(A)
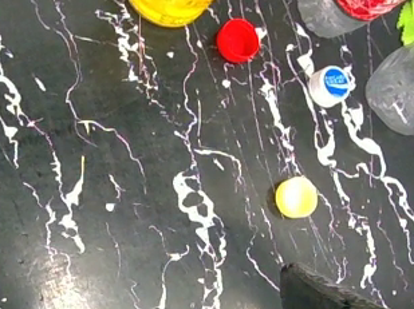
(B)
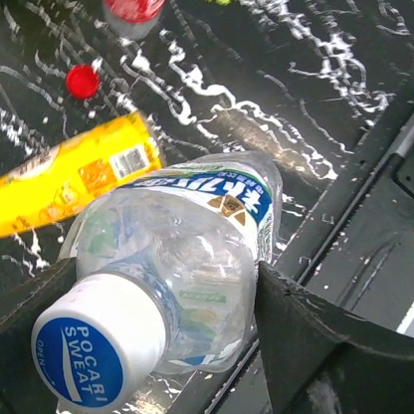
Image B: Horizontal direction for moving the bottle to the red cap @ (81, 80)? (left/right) left
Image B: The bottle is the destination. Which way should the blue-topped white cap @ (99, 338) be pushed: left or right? right
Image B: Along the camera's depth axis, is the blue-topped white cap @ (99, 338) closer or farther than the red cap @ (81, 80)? closer
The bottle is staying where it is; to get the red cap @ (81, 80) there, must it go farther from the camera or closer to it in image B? closer
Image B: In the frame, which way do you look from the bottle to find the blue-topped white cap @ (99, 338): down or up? down
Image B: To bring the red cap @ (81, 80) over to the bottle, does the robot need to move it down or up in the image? down
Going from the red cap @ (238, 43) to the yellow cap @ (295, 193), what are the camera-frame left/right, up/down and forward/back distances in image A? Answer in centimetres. 4.0 cm to the right, 11.7 cm down, 1.1 cm back
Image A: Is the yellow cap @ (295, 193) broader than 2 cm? yes
